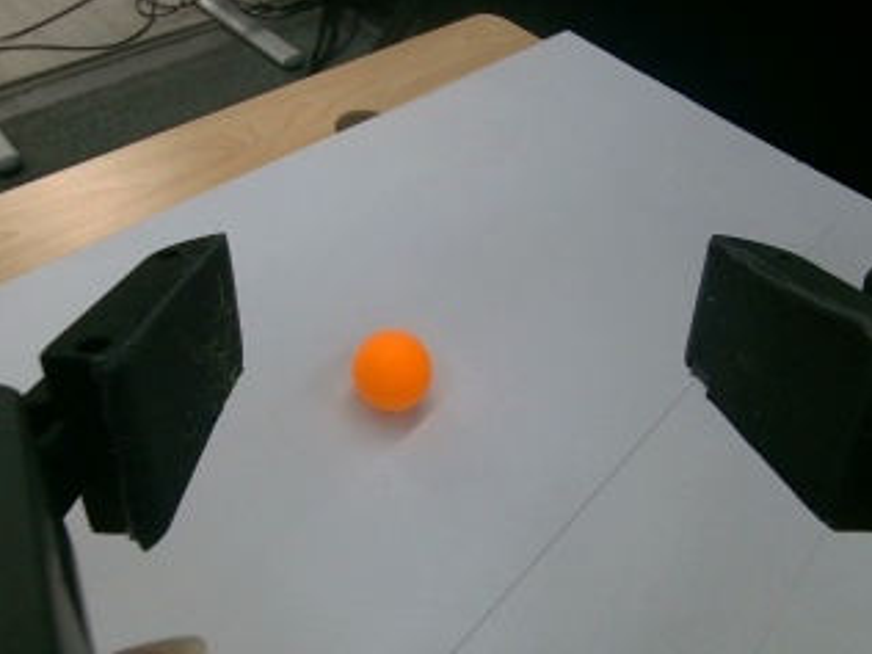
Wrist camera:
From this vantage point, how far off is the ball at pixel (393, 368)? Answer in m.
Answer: 0.29 metres
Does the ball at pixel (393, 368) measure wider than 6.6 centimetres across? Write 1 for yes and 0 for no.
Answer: 0
